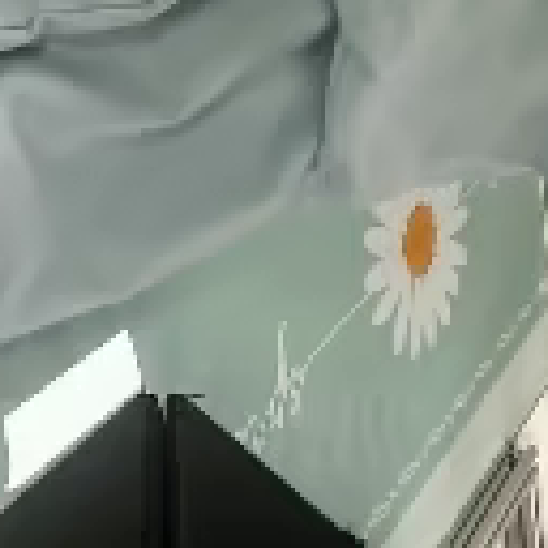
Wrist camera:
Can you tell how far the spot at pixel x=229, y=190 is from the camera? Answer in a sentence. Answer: The photo places the spot at pixel x=229, y=190 at a depth of 39.9 cm.
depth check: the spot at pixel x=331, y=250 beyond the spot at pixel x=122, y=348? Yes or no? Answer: yes
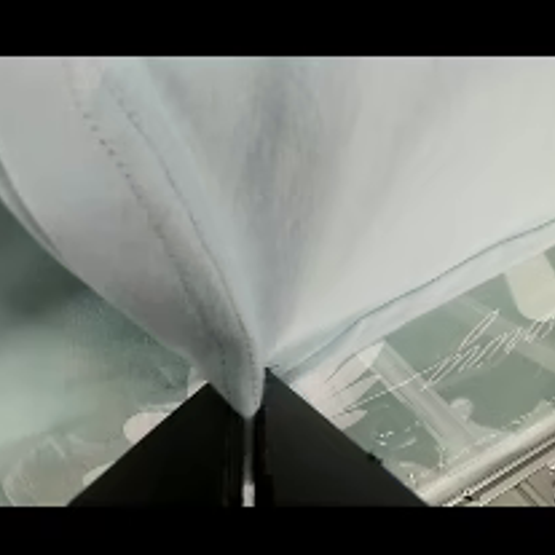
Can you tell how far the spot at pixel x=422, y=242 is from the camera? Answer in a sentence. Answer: The photo places the spot at pixel x=422, y=242 at a depth of 19.4 cm.
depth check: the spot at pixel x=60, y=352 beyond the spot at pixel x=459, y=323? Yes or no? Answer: no
